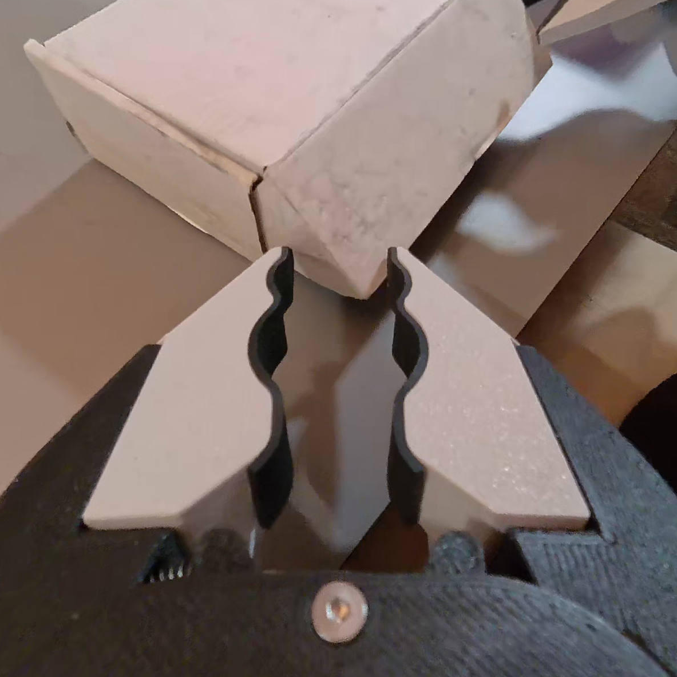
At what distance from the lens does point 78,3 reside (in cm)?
24.9

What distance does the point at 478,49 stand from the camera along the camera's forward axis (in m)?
0.170

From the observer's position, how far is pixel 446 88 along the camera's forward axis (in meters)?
0.163

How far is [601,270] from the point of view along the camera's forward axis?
0.939 feet

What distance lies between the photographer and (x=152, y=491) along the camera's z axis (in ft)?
0.227

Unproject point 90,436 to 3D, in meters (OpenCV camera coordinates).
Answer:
(-0.040, 0.015, 0.077)

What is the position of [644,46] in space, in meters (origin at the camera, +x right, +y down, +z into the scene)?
(0.180, -0.173, 0.251)

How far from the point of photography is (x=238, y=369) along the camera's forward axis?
8.9cm

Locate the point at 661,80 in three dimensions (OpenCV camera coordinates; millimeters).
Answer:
(179, -144, 239)

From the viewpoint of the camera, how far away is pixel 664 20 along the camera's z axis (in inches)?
6.48

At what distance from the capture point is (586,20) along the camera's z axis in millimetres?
162

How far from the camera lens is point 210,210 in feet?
0.540

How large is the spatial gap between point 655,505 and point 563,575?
0.019 m
